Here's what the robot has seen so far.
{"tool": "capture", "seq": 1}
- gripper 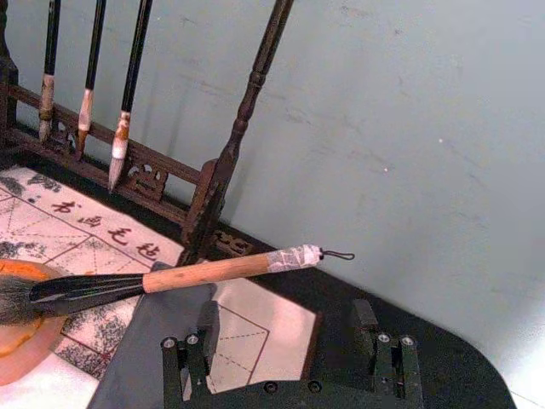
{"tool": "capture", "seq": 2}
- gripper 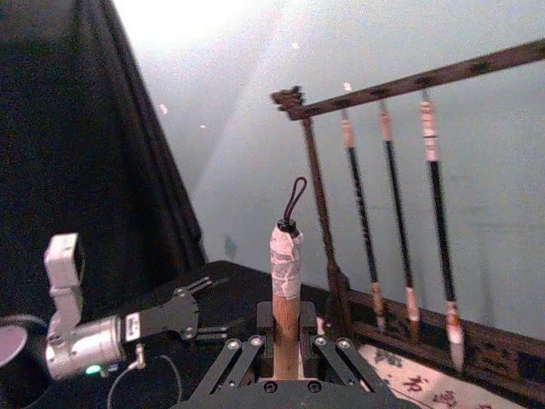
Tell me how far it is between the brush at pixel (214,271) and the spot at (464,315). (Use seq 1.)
36.5cm
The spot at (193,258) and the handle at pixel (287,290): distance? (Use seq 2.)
93.2cm
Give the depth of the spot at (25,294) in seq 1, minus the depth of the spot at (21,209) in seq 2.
-58.5cm
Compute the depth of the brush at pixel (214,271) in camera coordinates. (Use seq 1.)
21.0cm
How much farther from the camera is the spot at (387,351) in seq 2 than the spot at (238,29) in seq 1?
8.1cm
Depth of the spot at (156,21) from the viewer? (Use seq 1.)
39.6cm
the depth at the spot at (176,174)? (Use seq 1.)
31.0cm
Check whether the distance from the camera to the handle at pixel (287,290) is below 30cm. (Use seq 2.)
yes
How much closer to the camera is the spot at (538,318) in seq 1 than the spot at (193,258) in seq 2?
63.3cm
